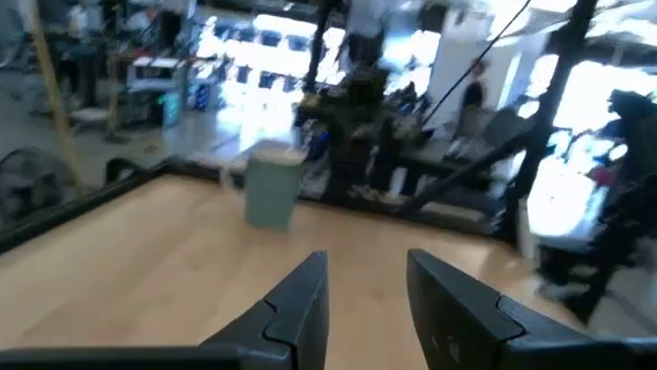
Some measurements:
[request] Measure the straight-line distance from the spot at (423, 223) to the spot at (525, 295).
(A) 13.5 centimetres
(B) 25.6 centimetres
[reply] B
[request] What's the camera-distance offset of the spot at (621, 221) beyond the spot at (194, 272)?
(A) 7.5 centimetres
(B) 34.5 centimetres
(C) 16.0 centimetres
(D) 3.5 centimetres
[reply] C
[request] Tell me by how much the spot at (423, 223) is farther from the camera than the spot at (525, 295).
(A) 21.6 centimetres
(B) 40.6 centimetres
(C) 76.1 centimetres
[reply] A
[request] Estimate, in the real 3D scene, the distance from the spot at (498, 228) to the spot at (194, 272).
(A) 30.9 centimetres
(B) 60.1 centimetres
[reply] B
[request] how far is the spot at (621, 221) from the spot at (349, 200) in real life
(A) 105.3 centimetres
(B) 48.0 centimetres
(C) 231.2 centimetres
(D) 507.6 centimetres
[reply] B
[request] How much more remote from the camera is the spot at (232, 84) than the spot at (498, 228)?
(A) 356.3 centimetres
(B) 172.8 centimetres
[reply] A
